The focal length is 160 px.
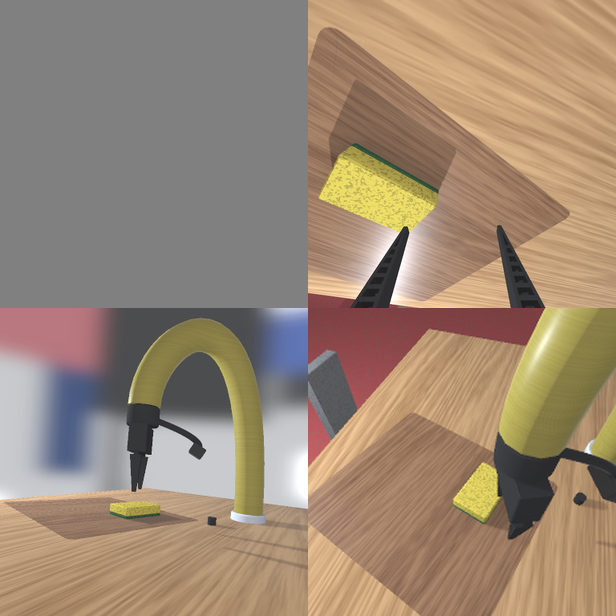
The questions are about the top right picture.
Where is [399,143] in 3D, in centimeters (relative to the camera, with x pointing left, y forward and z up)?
(6.9, 17.3, 1.2)

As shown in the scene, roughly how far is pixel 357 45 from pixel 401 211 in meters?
0.168

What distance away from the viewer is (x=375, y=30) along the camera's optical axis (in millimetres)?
124

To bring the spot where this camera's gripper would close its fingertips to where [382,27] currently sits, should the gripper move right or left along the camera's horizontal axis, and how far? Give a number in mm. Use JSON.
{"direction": "left", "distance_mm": 54}

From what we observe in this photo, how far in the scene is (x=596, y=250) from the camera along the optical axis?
288mm

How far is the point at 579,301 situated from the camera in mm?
407

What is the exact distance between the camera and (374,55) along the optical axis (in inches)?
5.20

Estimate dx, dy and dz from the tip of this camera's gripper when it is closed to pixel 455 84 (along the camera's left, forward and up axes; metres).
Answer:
(-0.002, 0.011, 0.128)

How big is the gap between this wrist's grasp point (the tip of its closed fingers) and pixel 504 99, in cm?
12.7

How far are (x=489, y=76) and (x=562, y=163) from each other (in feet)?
0.444

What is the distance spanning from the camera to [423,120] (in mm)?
160

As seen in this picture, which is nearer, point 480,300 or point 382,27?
point 382,27

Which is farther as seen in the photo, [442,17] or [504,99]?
[504,99]

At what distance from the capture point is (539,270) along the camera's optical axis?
32.2cm

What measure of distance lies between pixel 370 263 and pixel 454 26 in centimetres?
38.6

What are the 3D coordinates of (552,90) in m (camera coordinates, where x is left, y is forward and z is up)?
(-0.085, 0.148, 0.060)

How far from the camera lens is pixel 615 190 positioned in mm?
213

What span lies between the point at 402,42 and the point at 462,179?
151 mm

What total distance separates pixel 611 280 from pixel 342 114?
1.914ft

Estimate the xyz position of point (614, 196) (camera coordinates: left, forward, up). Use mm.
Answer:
(-212, 220, -59)

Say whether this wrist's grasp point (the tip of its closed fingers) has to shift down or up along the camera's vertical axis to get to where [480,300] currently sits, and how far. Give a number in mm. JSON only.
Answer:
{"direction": "down", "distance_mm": 298}

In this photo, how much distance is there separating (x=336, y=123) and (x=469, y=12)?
159 millimetres

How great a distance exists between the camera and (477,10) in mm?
119

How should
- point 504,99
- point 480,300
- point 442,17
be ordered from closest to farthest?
point 442,17
point 504,99
point 480,300

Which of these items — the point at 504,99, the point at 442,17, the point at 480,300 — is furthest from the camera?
the point at 480,300

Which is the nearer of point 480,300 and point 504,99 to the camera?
point 504,99

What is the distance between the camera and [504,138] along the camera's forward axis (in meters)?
0.173
